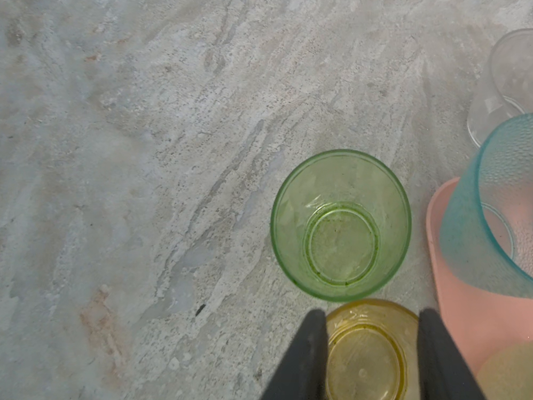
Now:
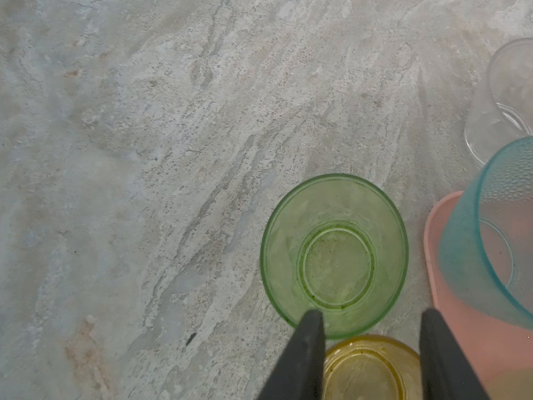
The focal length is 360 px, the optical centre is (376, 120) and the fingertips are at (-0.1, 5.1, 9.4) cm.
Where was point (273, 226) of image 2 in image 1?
[281, 201]
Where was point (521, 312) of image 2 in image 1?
[519, 274]
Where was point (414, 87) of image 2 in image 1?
[419, 78]
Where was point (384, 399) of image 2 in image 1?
[386, 372]
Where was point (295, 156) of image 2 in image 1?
[303, 140]
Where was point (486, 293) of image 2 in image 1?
[485, 261]
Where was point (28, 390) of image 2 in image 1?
[44, 353]
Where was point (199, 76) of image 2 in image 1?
[212, 63]
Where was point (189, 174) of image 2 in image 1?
[201, 155]
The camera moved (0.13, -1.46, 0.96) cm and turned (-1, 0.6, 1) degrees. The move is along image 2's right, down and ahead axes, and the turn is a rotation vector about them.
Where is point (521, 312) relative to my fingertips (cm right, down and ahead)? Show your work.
Match in image 1: (519, 274)
Lens distortion: small
Corrected for the turn = (519, 274) rotated by (1, -0.6, -1) degrees = (516, 264)
Shift in y = 264 − 312 = -48 px
Pixels from centre = 264 − 120 = 144 px
Depth = (focal length × move down − pixels from centre × move ahead) / shift = (360 × (-1.46) − 144 × 0.96) / (-48) = (-525.6 − 138.24) / (-48) = -663.84 / (-48) = 13.8 cm
Right of the camera ≈ 5.6 cm
Down from the camera ≈ 6.9 cm
Offset = (right, down, depth) − fingertips = (5.6, 6.9, 13.8) − (-0.1, 5.1, 9.4) = (5.7, 1.8, 4.4) cm
Is that point where the fingertips would close? no
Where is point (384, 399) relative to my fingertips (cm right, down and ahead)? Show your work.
Match in image 1: (386, 372)
Lens distortion: small
Corrected for the turn = (386, 372) rotated by (1, -0.6, -1) degrees = (386, 363)
Shift in y = 363 − 399 = -36 px
Pixels from centre = 363 − 120 = 243 px
Depth = (focal length × move down − pixels from centre × move ahead) / shift = (360 × (-1.46) − 243 × 0.96) / (-36) = (-525.6 − 233.28) / (-36) = -758.88 / (-36) = 21.1 cm
Right of the camera ≈ 0.5 cm
Down from the camera ≈ 15.2 cm
Offset = (right, down, depth) − fingertips = (0.5, 15.2, 21.1) − (-0.1, 5.1, 9.4) = (0.6, 10.1, 11.7) cm
Is that point where the fingertips would close? no
